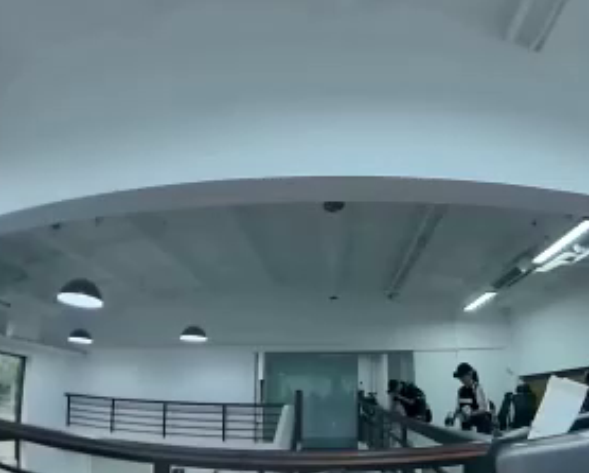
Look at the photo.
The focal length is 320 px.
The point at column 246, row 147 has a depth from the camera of 1.670m.
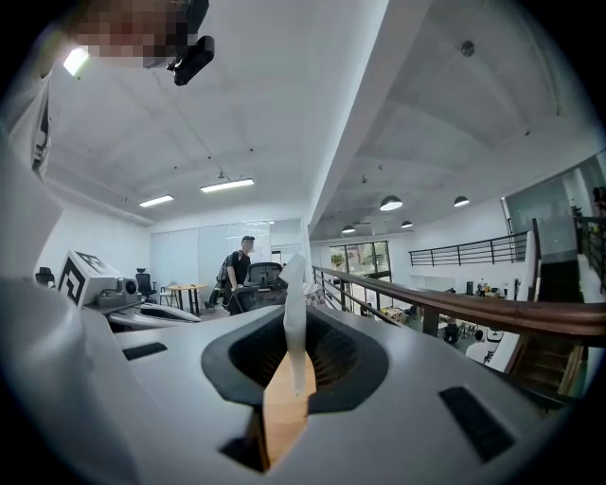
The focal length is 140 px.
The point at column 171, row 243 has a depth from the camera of 3.751m.
